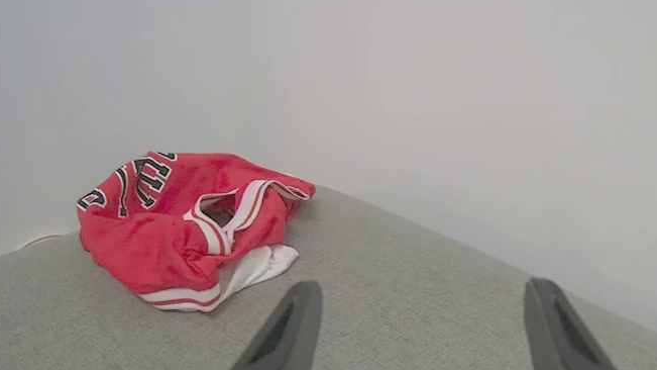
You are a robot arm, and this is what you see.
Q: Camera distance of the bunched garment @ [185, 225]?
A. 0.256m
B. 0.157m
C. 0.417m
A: C
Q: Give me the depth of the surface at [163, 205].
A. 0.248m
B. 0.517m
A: B
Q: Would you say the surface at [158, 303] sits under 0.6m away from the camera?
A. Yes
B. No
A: A
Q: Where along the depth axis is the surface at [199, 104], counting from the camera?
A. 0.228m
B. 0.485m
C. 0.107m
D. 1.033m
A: D
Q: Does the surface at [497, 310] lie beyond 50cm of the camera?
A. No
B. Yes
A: A
